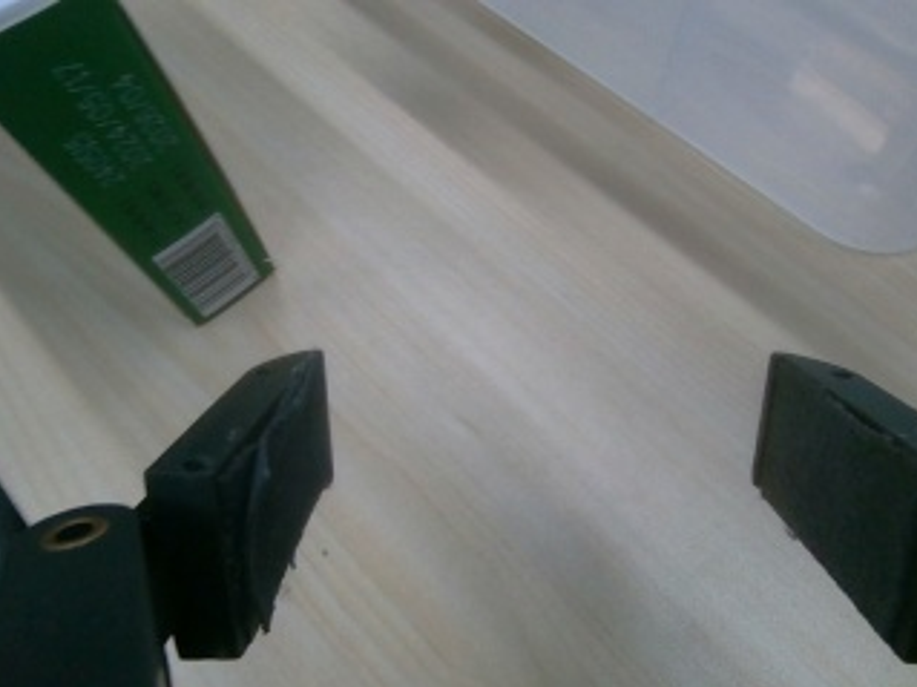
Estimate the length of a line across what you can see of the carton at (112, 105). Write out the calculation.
Actual size ≈ 2.7 cm
Edges: (47, 168), (154, 65)
Size in the image = √((154 − 47)² + (168 − 65)²) = 149 px
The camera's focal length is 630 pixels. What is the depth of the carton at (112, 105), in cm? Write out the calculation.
Distance from the camera = focal length × actual size / size in the image = 630 × 2.7 / 149 = 11.4 cm
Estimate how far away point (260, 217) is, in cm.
19.3
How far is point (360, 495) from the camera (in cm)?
15.7
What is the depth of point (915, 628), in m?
0.069
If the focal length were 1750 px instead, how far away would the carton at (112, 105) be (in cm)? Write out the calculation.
Distance from the camera = focal length × actual size / size in the image = 1750 × 2.7 / 149 = 31.7 cm
